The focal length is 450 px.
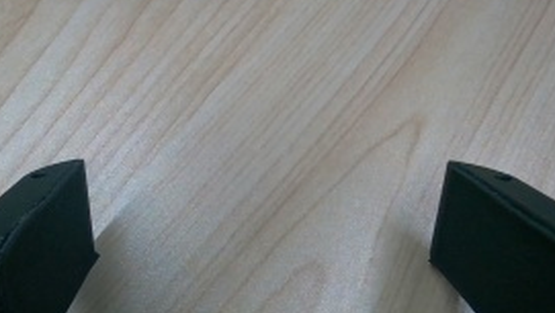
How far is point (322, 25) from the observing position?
138mm

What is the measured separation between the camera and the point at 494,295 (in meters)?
0.07

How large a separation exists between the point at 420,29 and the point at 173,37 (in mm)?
74

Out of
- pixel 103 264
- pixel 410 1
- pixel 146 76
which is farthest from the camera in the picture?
pixel 410 1

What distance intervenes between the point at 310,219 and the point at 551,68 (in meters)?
0.09

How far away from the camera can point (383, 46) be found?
0.448 feet

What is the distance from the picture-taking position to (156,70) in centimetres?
12.4

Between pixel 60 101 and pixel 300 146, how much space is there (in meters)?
0.07

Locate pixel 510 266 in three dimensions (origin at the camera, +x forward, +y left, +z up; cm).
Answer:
(7.1, -3.5, -1.7)

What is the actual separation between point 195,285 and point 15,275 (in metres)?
0.04

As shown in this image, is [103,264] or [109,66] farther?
[109,66]

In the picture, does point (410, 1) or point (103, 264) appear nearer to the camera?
point (103, 264)

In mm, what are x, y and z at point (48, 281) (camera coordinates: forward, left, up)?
(70, 39, -21)

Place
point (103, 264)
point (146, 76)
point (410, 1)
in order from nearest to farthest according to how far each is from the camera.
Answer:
1. point (103, 264)
2. point (146, 76)
3. point (410, 1)

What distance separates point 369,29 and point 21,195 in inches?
4.24

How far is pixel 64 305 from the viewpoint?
73 mm

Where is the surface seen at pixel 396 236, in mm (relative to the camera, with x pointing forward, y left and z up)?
(107, -28, -19)

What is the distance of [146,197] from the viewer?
0.11 meters

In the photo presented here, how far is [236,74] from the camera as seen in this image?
12.6 cm

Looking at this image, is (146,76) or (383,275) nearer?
(383,275)

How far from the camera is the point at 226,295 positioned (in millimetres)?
96

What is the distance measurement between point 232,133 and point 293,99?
0.066ft

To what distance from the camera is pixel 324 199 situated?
0.11m
